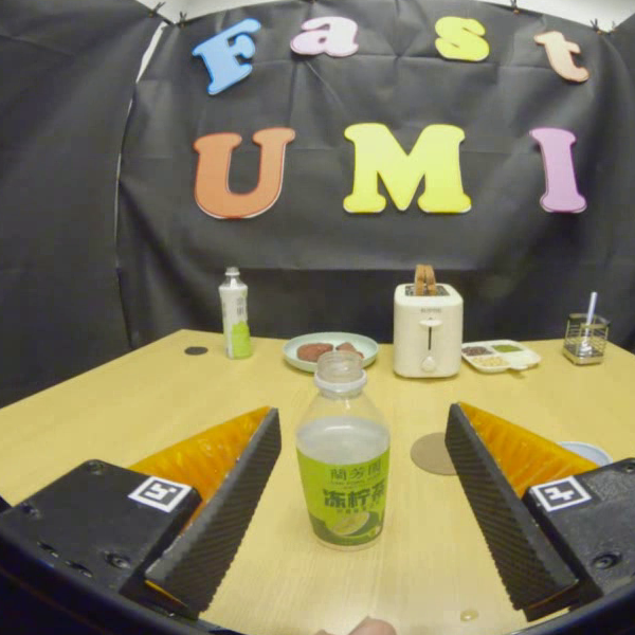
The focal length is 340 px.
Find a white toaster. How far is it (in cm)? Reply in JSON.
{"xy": [427, 330], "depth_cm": 59.5}
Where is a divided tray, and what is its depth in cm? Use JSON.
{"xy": [499, 355], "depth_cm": 67.2}
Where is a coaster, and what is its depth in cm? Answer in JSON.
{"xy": [433, 455], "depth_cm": 33.2}
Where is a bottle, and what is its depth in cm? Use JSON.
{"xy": [343, 455], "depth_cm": 16.5}
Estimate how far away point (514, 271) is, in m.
0.913
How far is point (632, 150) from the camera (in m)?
0.877
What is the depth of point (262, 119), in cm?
90.7
